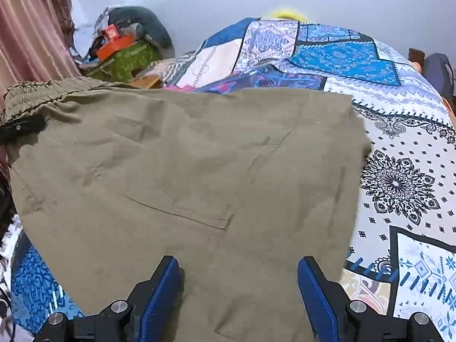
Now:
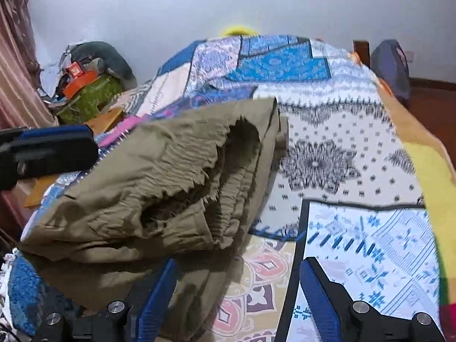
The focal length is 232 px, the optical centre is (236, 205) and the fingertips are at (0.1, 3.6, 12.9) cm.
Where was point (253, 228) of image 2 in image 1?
[348, 260]
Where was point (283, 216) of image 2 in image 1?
[374, 246]
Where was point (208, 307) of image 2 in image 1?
out of view
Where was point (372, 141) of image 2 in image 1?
[448, 169]
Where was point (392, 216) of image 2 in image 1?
out of view
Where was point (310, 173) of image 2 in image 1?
[392, 195]
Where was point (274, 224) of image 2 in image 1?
[366, 255]
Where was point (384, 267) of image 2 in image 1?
[455, 316]
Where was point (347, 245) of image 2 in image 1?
[431, 290]
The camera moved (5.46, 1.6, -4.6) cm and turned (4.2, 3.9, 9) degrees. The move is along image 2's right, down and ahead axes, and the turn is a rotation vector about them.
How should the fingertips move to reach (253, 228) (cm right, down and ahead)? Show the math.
In image 1: (348, 260)
Lens distortion: too large to triangulate
Depth by eye ≈ 18.3 cm
Right of the camera = (x − centre x) × depth ÷ focal length = (253 − 236) × 18.3 ÷ 232 = 1.3 cm
Down from the camera = (y − centre y) × depth ÷ focal length = (228 − 205) × 18.3 ÷ 232 = 1.8 cm
Offset = (right, down, depth) − fingertips = (1.3, 1.8, 18.3) − (0.1, 3.6, 12.9) = (1.2, -1.8, 5.4) cm
Between the fingers? no
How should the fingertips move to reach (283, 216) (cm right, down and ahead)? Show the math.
In image 1: (374, 246)
Lens distortion: too large to triangulate
Depth by eye ≈ 19.6 cm
Right of the camera = (x − centre x) × depth ÷ focal length = (283 − 236) × 19.6 ÷ 232 = 4.0 cm
Down from the camera = (y − centre y) × depth ÷ focal length = (216 − 205) × 19.6 ÷ 232 = 0.9 cm
Offset = (right, down, depth) − fingertips = (4.0, 0.9, 19.6) − (0.1, 3.6, 12.9) = (3.9, -2.7, 6.7) cm
Between the fingers? no
